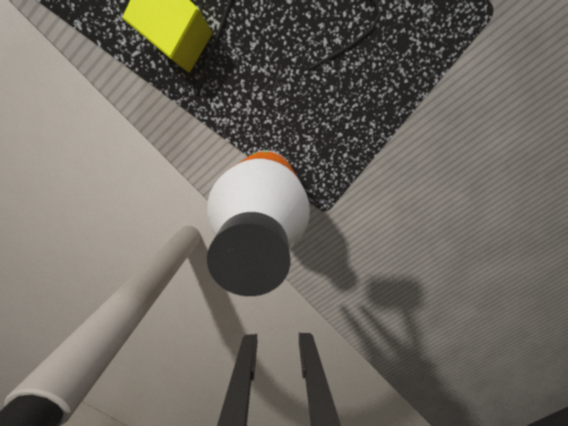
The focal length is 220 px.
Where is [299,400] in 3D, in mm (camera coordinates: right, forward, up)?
(91, 1277, -1104)

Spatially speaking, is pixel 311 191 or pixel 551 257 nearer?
pixel 311 191

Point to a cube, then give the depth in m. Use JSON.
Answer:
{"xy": [170, 27], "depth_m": 0.165}

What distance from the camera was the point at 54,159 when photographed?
31.16 inches

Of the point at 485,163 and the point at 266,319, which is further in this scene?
the point at 266,319

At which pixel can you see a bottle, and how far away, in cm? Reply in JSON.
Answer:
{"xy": [253, 235], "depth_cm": 7.5}

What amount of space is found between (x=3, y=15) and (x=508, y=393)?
5.162 ft

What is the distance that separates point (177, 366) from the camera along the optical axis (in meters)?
1.149

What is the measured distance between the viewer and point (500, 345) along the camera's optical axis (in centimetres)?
34.9

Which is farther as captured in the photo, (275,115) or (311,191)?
(311,191)

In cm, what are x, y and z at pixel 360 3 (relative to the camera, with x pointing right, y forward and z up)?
(7.0, 19.8, 19.1)

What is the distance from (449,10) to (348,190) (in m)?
0.188

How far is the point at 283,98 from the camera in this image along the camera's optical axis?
0.220 meters

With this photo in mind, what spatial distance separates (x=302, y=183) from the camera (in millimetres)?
249

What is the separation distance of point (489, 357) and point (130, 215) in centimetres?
110.8

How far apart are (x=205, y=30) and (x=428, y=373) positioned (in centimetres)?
55.3

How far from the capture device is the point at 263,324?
3.544 ft

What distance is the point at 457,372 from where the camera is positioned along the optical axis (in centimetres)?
36.5

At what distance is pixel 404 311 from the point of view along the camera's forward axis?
317mm
